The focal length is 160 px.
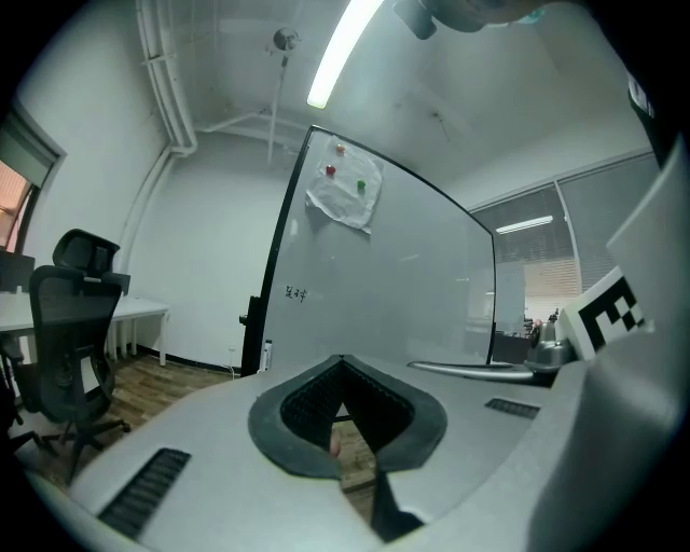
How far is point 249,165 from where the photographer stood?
6.173 ft

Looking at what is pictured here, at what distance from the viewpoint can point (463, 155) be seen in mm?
1642

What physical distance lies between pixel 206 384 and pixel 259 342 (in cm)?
192.8

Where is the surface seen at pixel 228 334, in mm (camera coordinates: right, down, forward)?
(-1403, 716, 1689)

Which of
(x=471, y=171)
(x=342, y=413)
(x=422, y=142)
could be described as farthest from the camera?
(x=422, y=142)

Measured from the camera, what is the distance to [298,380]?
0.07 metres

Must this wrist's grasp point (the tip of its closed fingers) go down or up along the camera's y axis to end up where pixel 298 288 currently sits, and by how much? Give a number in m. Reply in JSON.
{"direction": "up", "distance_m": 0.025}

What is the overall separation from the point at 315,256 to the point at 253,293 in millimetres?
1809

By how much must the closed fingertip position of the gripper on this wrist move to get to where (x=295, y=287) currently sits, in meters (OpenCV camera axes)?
(-0.117, -0.028, 0.259)

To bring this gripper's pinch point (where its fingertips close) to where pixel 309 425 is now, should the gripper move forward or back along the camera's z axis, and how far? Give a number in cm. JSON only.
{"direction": "back", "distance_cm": 4.5}

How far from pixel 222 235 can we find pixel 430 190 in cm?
217.6

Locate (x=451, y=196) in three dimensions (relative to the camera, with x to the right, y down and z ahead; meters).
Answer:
(1.458, -1.075, 1.821)

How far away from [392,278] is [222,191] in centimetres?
242.1

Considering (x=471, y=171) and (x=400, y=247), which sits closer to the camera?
(x=400, y=247)

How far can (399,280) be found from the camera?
1.580 ft

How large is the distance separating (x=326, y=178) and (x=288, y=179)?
7.174 feet

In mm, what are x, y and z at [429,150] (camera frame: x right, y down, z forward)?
(1397, -2031, 2042)

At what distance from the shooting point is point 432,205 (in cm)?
59.3

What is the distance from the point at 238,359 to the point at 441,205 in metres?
2.47

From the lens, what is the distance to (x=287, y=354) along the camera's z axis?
0.35m

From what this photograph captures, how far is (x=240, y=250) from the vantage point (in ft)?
5.94

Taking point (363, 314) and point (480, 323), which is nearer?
point (363, 314)

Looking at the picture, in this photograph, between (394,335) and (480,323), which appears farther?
(480,323)

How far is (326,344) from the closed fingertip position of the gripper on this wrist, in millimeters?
298

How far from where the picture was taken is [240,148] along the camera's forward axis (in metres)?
1.82

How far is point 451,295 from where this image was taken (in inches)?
22.96

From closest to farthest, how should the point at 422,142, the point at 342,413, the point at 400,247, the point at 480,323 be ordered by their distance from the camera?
1. the point at 342,413
2. the point at 400,247
3. the point at 480,323
4. the point at 422,142
